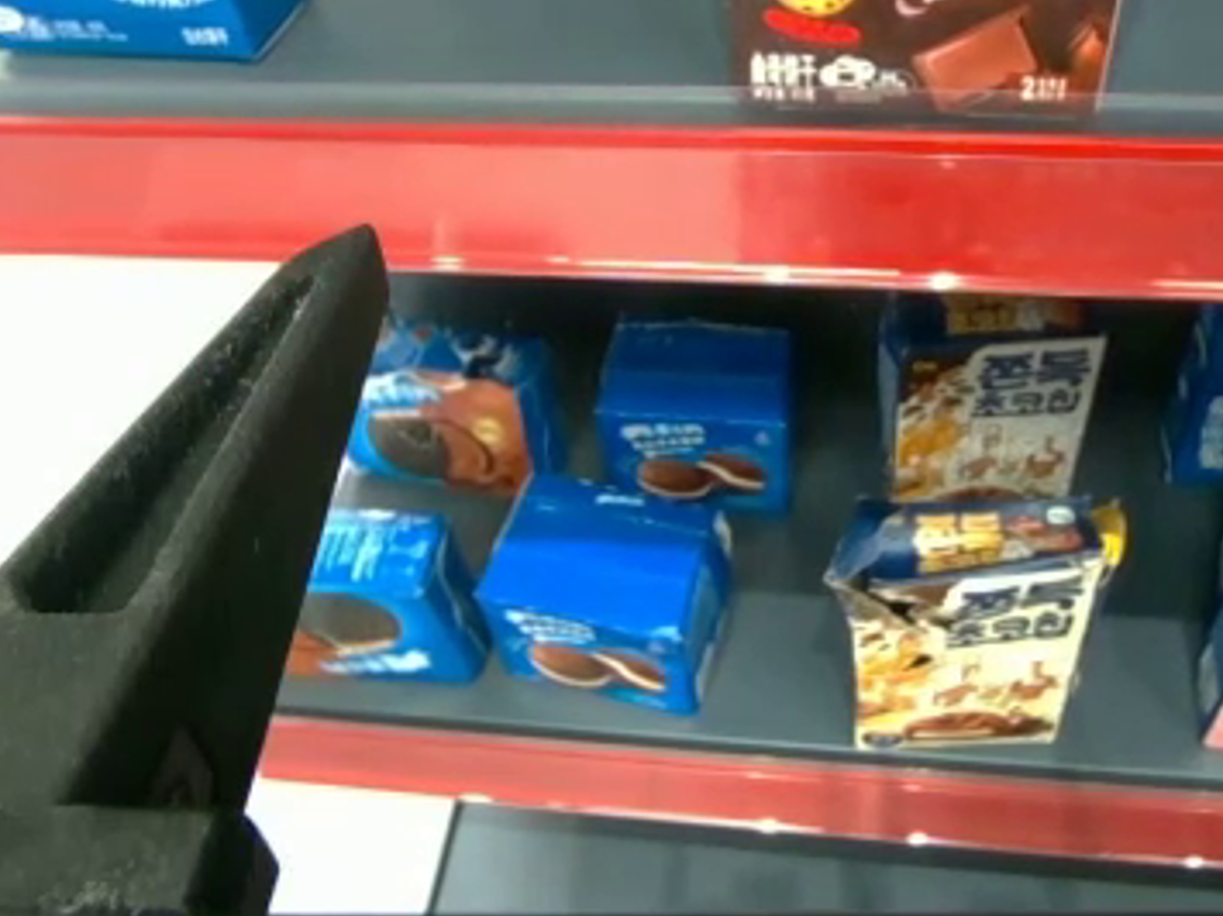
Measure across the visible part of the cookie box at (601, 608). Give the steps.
Physical size ≈ 10.2 cm
Opposite edges: (583, 689), (627, 494)
Apparent size = √((627 − 583)² + (689 − 494)²) = 200 px
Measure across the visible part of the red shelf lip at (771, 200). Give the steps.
Physical size ≈ 4.0 cm
Opposite edges: (770, 280), (773, 129)
Apparent size = √((773 − 770)² + (280 − 129)²) = 151 px
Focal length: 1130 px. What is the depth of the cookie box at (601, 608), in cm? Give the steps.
Distance from the camera = focal length × physical size / apparent size = 1130 × 10.2 / 200 = 57.6 cm
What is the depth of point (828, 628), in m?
0.607
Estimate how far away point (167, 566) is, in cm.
8.2
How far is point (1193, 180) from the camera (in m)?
0.272
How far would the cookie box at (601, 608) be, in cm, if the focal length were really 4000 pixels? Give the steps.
Distance from the camera = focal length × physical size / apparent size = 4000 × 10.2 / 200 = 204.0 cm
